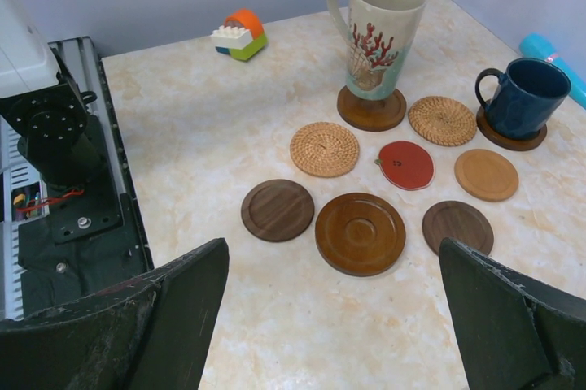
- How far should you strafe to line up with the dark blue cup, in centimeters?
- 24.8 centimetres to the right
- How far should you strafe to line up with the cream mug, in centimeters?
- 4.5 centimetres to the right
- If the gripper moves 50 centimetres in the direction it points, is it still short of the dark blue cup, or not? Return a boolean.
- false
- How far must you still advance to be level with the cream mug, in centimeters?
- 33.2 centimetres
